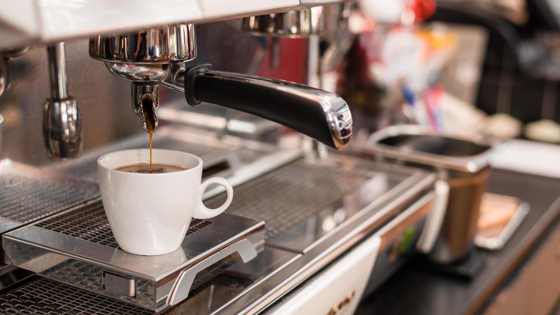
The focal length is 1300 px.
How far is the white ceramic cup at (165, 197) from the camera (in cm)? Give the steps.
Edge pixels: (101, 198), (233, 198)
Real size ≈ 9.8 cm
Apparent size = 233 - 101 = 132 px
Depth = focal length × real size / apparent size = 1300 × 9.8 / 132 = 96.5 cm
